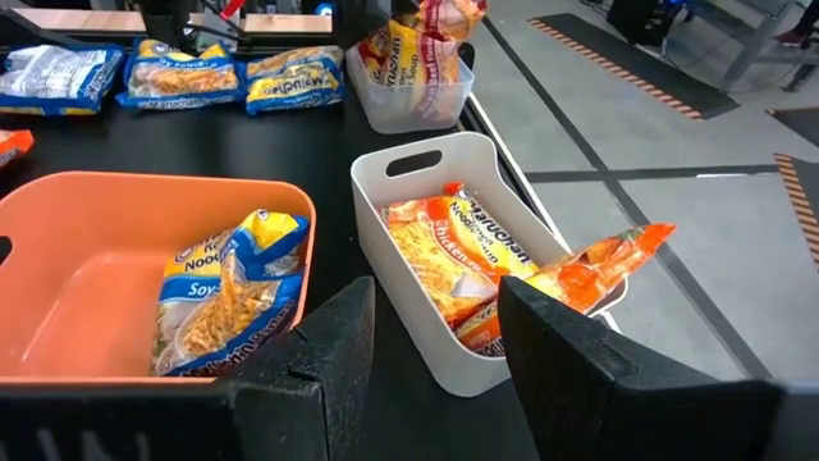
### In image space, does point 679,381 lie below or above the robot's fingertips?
Point 679,381 appears below the robot's fingertips in the photo.

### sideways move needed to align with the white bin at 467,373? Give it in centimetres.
Roughly 2.7 centimetres right for the white bin at 467,373.

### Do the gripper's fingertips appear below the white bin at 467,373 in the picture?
No.

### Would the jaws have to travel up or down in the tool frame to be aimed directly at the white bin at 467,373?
To aim directly at the white bin at 467,373, the end effector must shift, in its own frame, down.

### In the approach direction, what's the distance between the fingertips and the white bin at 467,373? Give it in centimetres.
Still 11.1 centimetres.

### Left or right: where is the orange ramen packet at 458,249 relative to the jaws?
From what I can see, right.

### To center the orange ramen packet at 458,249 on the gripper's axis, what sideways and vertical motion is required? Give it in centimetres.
The alignment correction needed for the orange ramen packet at 458,249 in the end effector's frame is 3.2 centimetres right and 7.9 centimetres down.

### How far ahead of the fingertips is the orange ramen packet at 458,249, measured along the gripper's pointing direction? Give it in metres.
0.218 metres ahead.

